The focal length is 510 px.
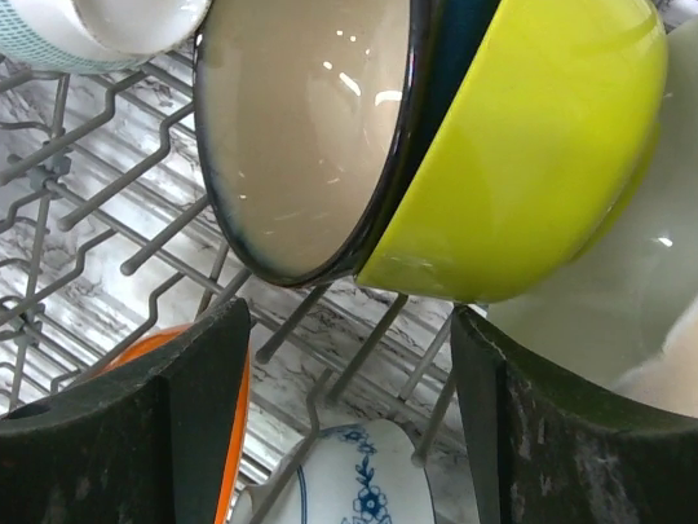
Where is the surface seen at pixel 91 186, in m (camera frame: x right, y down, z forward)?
(-0.157, -0.046, 0.312)

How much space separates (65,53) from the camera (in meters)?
0.167

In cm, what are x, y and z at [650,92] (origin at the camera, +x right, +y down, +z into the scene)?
(6.4, -3.6, 10.4)

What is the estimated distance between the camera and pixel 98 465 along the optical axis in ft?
0.231

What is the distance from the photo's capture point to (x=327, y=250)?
6.05 inches

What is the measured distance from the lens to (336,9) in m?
0.158

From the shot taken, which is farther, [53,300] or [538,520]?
[53,300]

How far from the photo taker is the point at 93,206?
0.302m

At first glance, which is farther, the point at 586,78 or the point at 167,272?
the point at 167,272

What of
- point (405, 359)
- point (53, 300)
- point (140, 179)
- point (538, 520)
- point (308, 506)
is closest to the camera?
point (538, 520)

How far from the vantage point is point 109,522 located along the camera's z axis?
2.88 inches

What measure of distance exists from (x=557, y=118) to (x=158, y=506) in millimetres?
103

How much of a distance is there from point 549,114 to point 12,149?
345mm

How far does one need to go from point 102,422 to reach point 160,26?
14.1cm

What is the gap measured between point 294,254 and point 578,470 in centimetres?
11.4

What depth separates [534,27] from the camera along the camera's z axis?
0.307 feet

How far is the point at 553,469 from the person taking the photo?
0.066 metres

